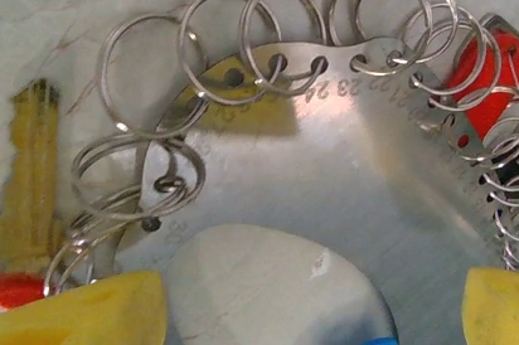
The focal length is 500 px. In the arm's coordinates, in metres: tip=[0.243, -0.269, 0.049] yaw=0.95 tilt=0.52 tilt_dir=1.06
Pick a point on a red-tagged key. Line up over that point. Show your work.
Red-tagged key: pixel (483, 115)
Going straight down, the gripper lands at: (246, 209)
Gap right in the image ≈ 0.071 m
Gap up in the image ≈ 0.010 m
Image right, in the arm's axes = (cos(yaw), sin(yaw)) = (cos(0.95), sin(0.95)) = (0.582, 0.813)
Image up, in the arm's axes = (-sin(yaw), cos(yaw)) = (-0.813, 0.582)
Move = gap right × image right + gap up × image up = 0.071 × (0.582, 0.813) + 0.010 × (-0.813, 0.582) = (0.033, 0.064) m
New position = tip + move = (0.243, -0.269) + (0.033, 0.064) = (0.276, -0.205) m
Length of the move = √(0.033² + 0.064²) = 0.072 m
Lined up already (within 0.02 m)? 0.072 ≥ 0.02, so no
